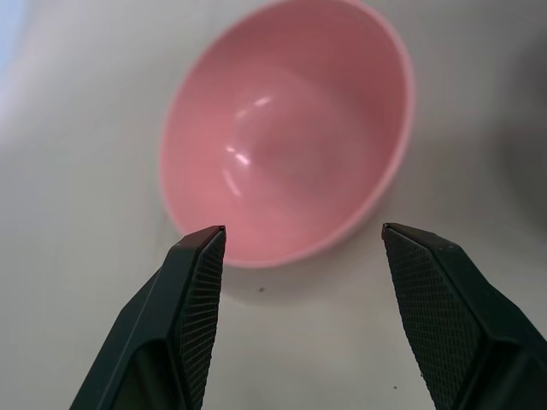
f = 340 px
1. Range to the pink bowl at column 287, row 129, in metres?
About 0.215 m.
2. depth of the spot at column 419, row 300
Give it in metres.
Close to 0.079 m.
3. Which is at less depth: the spot at column 174, row 259 or the spot at column 273, row 190?
Pretty sure it's the spot at column 174, row 259.
4. Is the spot at column 266, row 163 less than 0.4 m out from the lens? Yes or no?
Yes
5. Let me know the depth of the spot at column 202, row 59. Give it in metres.
Somewhere near 0.209 m.
6. depth of the spot at column 272, row 306
Give it in metres.
Roughly 0.197 m.
7. What's the camera's distance to the spot at column 234, row 83, in metres?
About 0.219 m.
